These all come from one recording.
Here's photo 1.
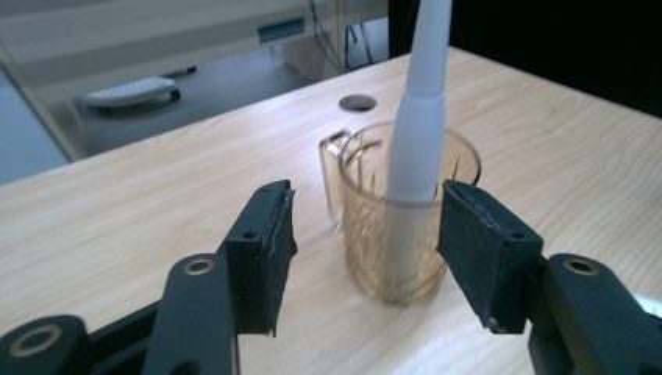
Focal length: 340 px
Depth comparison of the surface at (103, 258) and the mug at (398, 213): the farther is the surface at (103, 258).
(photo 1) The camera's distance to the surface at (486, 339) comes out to 8 in.
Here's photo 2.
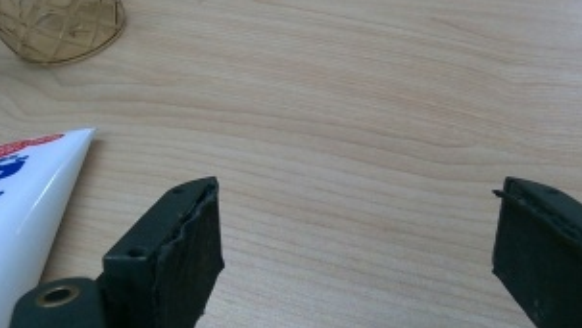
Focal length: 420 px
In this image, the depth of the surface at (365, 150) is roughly 7 in.
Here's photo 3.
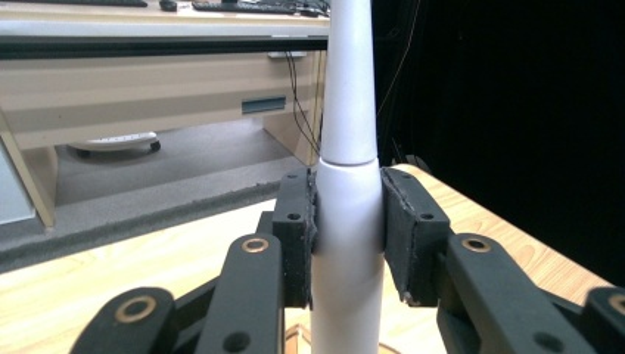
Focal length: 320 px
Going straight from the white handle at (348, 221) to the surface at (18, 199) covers 55 in.
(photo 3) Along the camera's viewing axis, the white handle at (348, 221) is 4 in out.
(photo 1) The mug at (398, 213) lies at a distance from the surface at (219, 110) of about 63 in.
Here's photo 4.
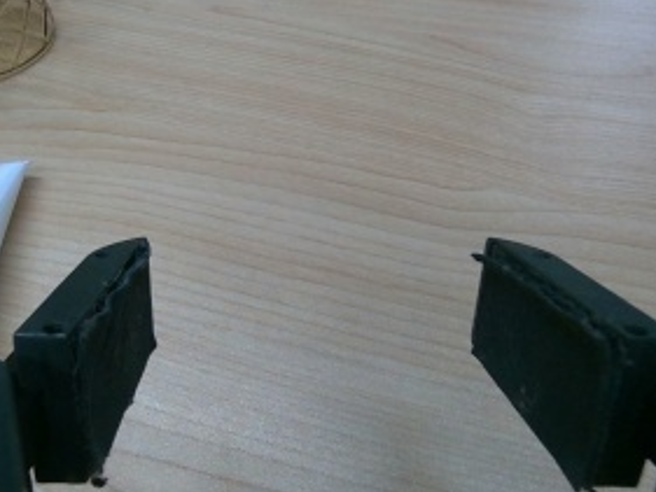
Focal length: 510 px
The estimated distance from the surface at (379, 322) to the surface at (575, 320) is 4 in.
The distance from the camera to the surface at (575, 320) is 3 in.
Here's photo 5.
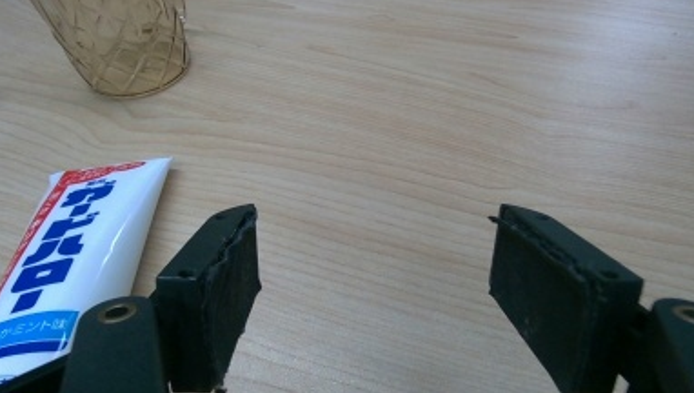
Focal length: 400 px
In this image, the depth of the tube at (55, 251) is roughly 6 in.
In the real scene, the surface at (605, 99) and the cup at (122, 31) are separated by 12 in, point to point.
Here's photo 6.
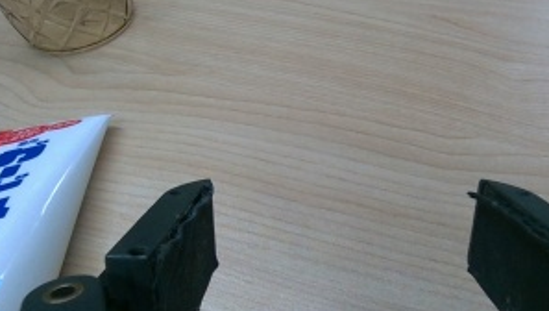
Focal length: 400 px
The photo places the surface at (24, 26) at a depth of 10 in.
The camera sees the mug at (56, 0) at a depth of 9 in.
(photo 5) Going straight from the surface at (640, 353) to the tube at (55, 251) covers 7 in.
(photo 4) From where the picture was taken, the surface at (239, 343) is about 6 in away.
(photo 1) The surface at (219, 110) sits 63 in from the camera.
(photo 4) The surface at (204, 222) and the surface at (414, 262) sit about 3 in from each other.
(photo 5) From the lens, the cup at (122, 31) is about 9 in away.
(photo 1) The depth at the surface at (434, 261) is 8 in.
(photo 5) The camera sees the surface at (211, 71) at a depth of 11 in.
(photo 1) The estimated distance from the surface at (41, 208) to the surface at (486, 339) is 16 in.
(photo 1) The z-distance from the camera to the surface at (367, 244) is 8 in.
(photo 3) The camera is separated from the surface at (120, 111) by 44 in.
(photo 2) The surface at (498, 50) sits 9 in from the camera.
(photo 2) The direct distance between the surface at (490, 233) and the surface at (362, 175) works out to 2 in.
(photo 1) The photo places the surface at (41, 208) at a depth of 13 in.
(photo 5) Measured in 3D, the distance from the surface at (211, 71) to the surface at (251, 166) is 4 in.
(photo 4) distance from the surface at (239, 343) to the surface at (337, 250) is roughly 2 in
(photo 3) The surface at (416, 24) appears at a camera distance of 46 in.
